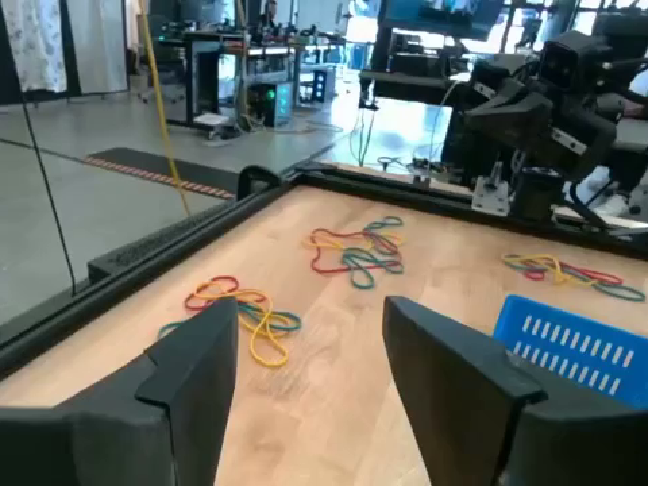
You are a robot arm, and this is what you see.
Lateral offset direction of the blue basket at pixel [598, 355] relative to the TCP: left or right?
Right.
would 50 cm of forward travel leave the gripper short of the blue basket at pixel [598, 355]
No.
